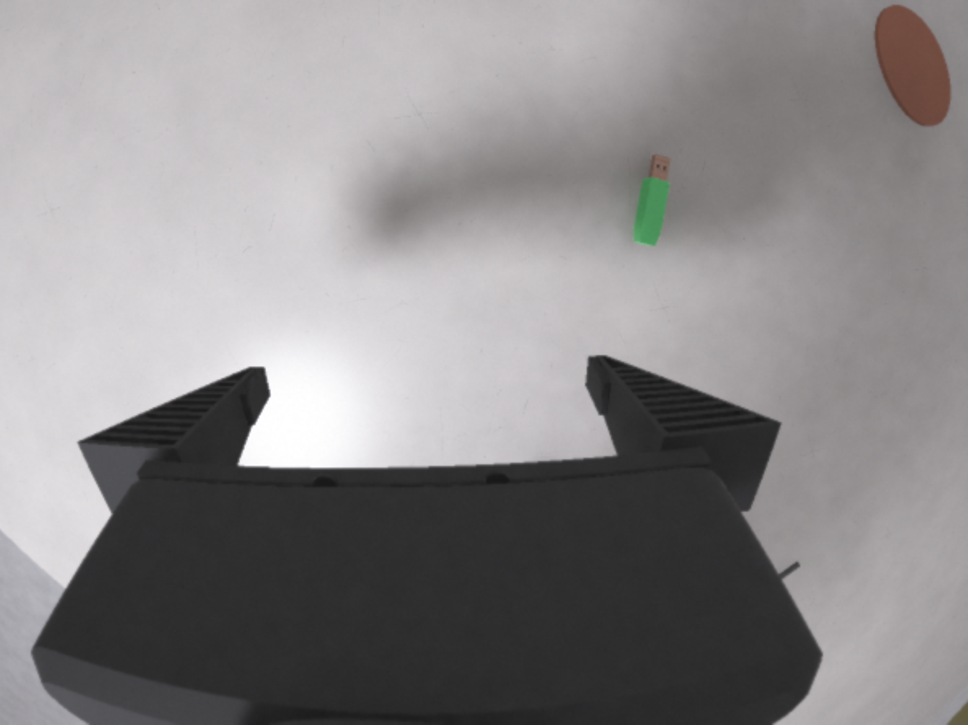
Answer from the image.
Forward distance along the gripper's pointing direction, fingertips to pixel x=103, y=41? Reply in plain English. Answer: Projected onto the approach axis, the distance from the fingertips to pixel x=103, y=41 comes to 11.7 cm.
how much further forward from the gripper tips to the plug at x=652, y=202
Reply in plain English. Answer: The plug at x=652, y=202 lies ahead of the gripper tips, along the gripper axis, by 8.6 cm.
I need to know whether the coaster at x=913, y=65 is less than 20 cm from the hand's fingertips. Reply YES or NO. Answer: NO.
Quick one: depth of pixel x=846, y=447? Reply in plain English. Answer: As far as I can tell, pixel x=846, y=447 is 27.0 cm from the camera.
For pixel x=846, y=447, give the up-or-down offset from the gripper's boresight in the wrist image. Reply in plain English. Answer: In the eye-in-hand camera, the up/down gap between the gripper's aim and pixel x=846, y=447 is 10.4 cm down.
